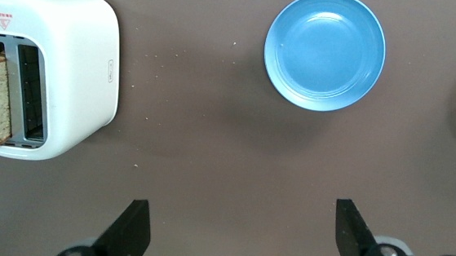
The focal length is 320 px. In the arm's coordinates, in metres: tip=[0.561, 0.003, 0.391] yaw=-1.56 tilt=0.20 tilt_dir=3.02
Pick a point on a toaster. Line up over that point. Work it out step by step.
Toaster: pixel (68, 74)
Going straight down, the gripper lands at: (263, 57)
Offset right in the picture ~ -0.248 m
Offset up in the picture ~ 0.011 m, after correcting for the viewing angle (in raw pixels, the point is below the landing spot)
Picture right, in the arm's axes = (cos(yaw), sin(yaw)) = (cos(-1.56), sin(-1.56)) = (0.011, -1.000)
Picture up, in the arm's axes = (-sin(yaw), cos(yaw)) = (1.000, 0.011)
Move = offset right * picture right + offset up * picture up = -0.248 * (0.011, -1.000) + 0.011 * (1.000, 0.011) = (0.008, 0.248) m
Goal = tip + move = (0.561, 0.003) + (0.008, 0.248) = (0.569, 0.251) m
Distance to move = sqrt(0.008**2 + 0.248**2) = 0.248 m
Lined up to begin with (within 0.02 m)? 0.248 >= 0.02, so no
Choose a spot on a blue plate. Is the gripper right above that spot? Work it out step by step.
Blue plate: pixel (324, 51)
Going straight down, the gripper lands at: (263, 57)
Offset right in the picture ~ 0.103 m
Offset up in the picture ~ 0.010 m
Picture right, in the arm's axes = (cos(yaw), sin(yaw)) = (cos(-1.56), sin(-1.56)) = (0.011, -1.000)
Picture up, in the arm's axes = (-sin(yaw), cos(yaw)) = (1.000, 0.011)
Move = offset right * picture right + offset up * picture up = 0.103 * (0.011, -1.000) + 0.010 * (1.000, 0.011) = (0.011, -0.103) m
Goal = tip + move = (0.561, 0.003) + (0.011, -0.103) = (0.572, -0.100) m
Distance to move = sqrt(0.011**2 + (-0.103)**2) = 0.104 m
Lined up (within 0.02 m)? 0.104 >= 0.02, so no
